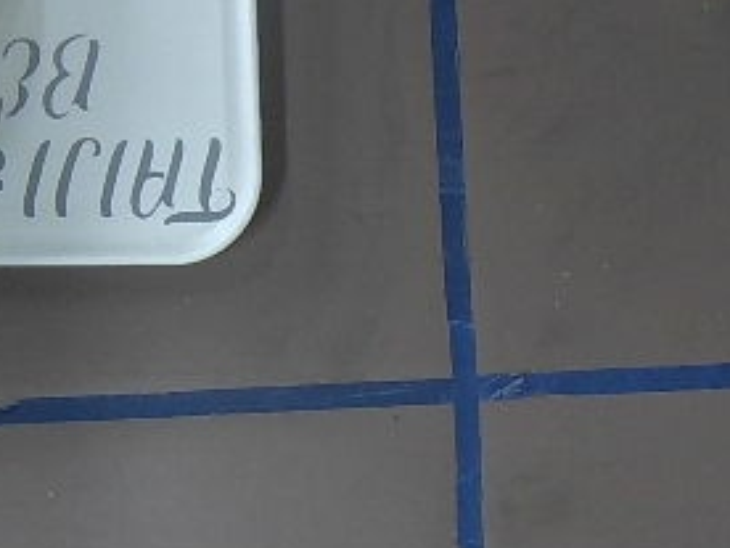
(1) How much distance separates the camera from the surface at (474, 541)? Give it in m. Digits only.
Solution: 0.476
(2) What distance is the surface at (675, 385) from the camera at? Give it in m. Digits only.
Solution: 0.467
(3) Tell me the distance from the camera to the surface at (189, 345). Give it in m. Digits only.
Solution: 0.485
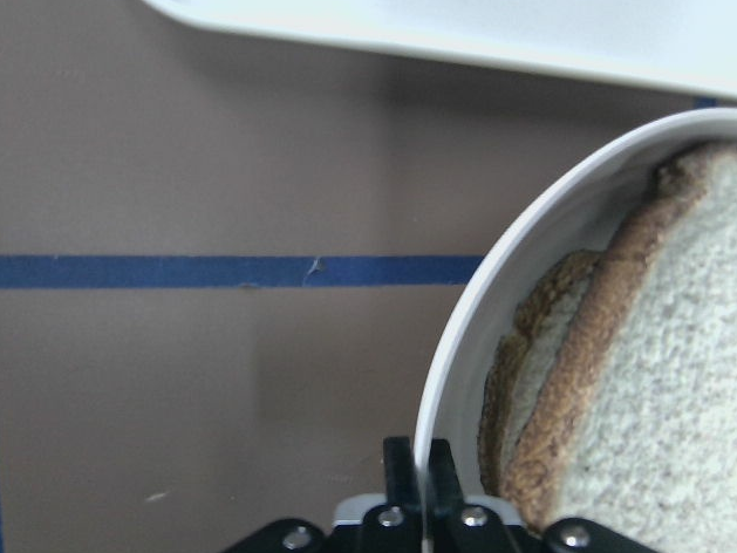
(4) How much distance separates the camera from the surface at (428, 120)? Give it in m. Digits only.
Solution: 0.195
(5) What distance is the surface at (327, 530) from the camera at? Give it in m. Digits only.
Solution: 0.209
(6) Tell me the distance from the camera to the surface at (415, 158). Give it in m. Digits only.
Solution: 0.196
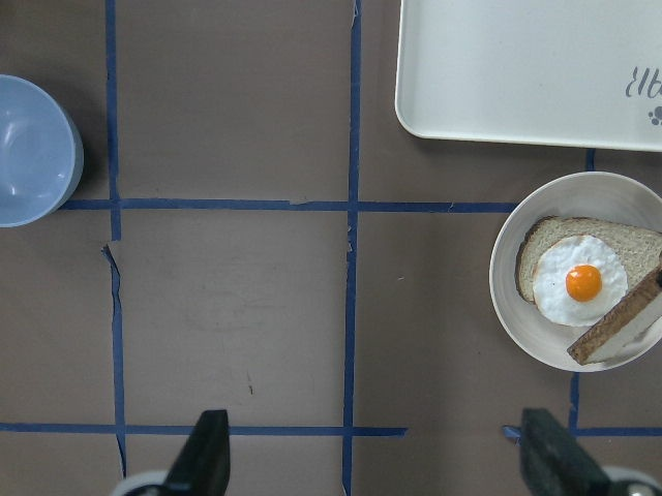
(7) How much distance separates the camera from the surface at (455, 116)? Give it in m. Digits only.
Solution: 0.483
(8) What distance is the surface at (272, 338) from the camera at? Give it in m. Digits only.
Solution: 0.505
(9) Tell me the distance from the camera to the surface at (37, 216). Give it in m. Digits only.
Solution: 0.450
